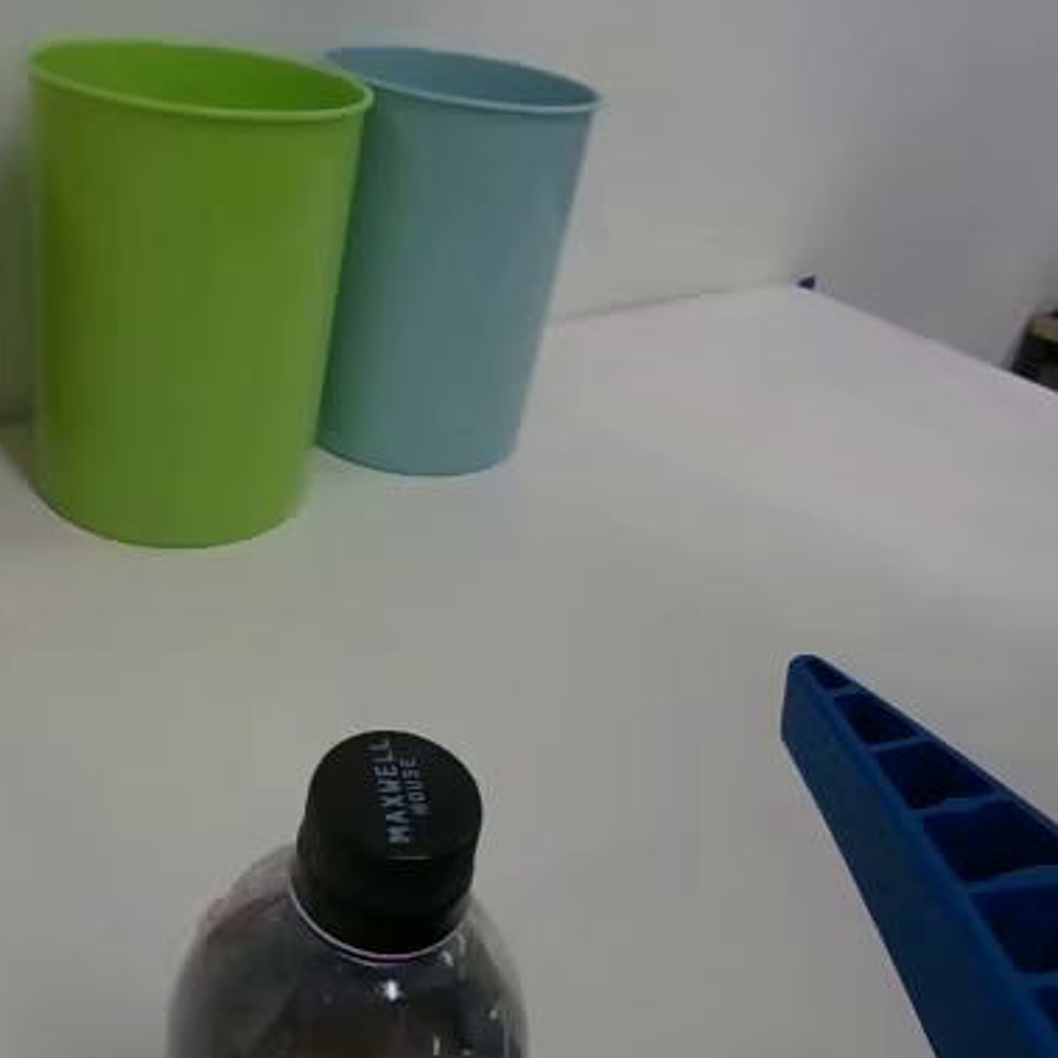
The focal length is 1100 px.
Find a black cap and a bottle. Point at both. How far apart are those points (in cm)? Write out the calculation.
Black cap: at (384, 841), depth ≈ 17.4 cm
Bottle: at (345, 1051), depth ≈ 18.4 cm
Offset across the image ≈ 4.0 cm
Depth offset = 18.4 - 17.4 = 1.0 cm
Total distance = sqrt(offset across the image^2 + depth offset^2) = sqrt(4.0^2 + 1.0^2) = 4.1 cm
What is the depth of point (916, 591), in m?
0.606
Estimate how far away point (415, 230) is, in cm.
58.8
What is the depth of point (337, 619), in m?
0.522
